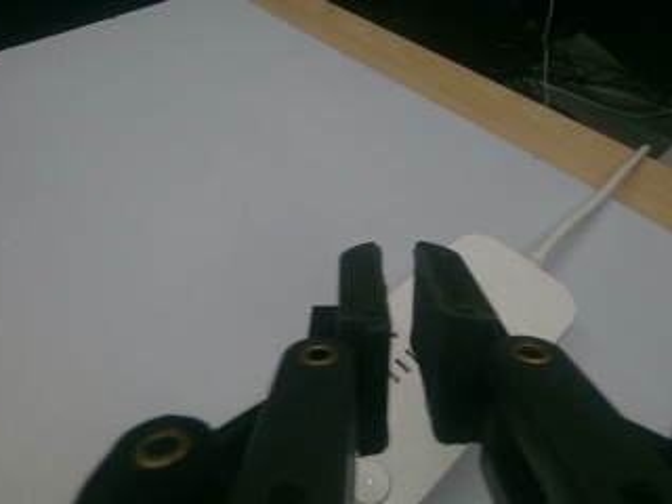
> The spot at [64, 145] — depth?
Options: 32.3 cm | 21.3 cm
32.3 cm
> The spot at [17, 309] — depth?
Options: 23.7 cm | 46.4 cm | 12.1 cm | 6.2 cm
23.7 cm
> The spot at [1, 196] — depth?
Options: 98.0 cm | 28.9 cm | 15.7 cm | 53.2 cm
28.9 cm
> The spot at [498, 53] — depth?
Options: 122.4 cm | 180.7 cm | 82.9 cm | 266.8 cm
180.7 cm
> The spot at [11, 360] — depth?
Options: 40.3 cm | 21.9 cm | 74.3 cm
21.9 cm
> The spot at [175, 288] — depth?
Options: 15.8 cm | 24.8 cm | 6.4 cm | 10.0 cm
24.8 cm
